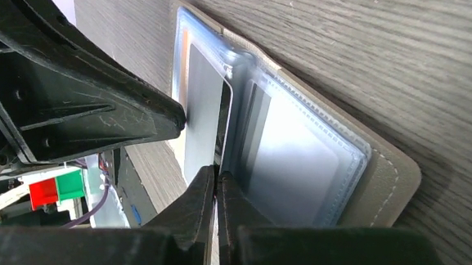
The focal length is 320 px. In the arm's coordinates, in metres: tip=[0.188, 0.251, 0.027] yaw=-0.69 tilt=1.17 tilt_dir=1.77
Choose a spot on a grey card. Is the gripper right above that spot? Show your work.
Grey card: pixel (202, 104)
Spot straight below the gripper: (243, 169)
Gap right in the picture ≈ -0.017 m
Gap up in the picture ≈ 0.031 m
Picture right, in the arm's axes = (cos(yaw), sin(yaw)) = (cos(-0.69), sin(-0.69)) = (0.771, -0.637)
Picture up, in the arm's axes = (-sin(yaw), cos(yaw)) = (0.637, 0.771)
Move = gap right × picture right + gap up × picture up = -0.017 × (0.771, -0.637) + 0.031 × (0.637, 0.771) = (0.007, 0.035) m
Target = tip + move = (0.188, 0.251) + (0.007, 0.035) = (0.195, 0.286) m
Length of the move = √(0.007² + 0.035²) = 0.036 m
Lined up (within 0.02 m)? 0.036 ≥ 0.02, so no
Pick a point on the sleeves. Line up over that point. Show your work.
Sleeves: pixel (302, 161)
Spot straight below the gripper: (243, 169)
Gap right in the picture ≈ 0.047 m
Gap up in the picture ≈ 0.020 m
Picture right, in the arm's axes = (cos(yaw), sin(yaw)) = (cos(-0.69), sin(-0.69)) = (0.771, -0.637)
Picture up, in the arm's axes = (-sin(yaw), cos(yaw)) = (0.637, 0.771)
Move = gap right × picture right + gap up × picture up = 0.047 × (0.771, -0.637) + 0.020 × (0.637, 0.771) = (0.049, -0.015) m
Target = tip + move = (0.188, 0.251) + (0.049, -0.015) = (0.237, 0.236) m
Length of the move = √(0.049² + (-0.015)²) = 0.051 m
Lined up already (within 0.02 m)? 0.051 ≥ 0.02, so no
